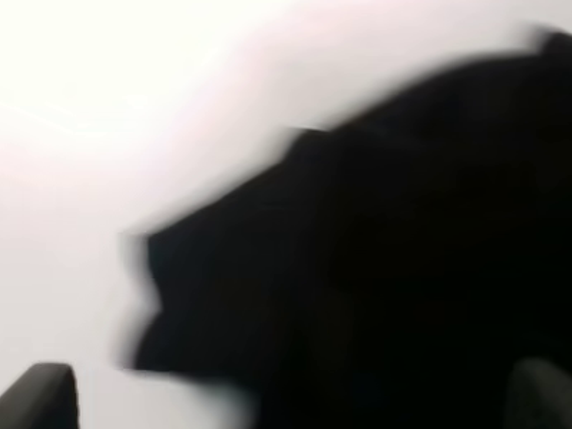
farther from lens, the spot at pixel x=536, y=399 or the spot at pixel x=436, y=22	spot at pixel x=436, y=22
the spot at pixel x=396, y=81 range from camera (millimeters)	295
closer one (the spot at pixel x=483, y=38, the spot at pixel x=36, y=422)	spot at pixel x=36, y=422
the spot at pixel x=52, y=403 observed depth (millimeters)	104
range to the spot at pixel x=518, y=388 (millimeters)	112
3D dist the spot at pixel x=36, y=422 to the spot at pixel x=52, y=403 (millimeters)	5
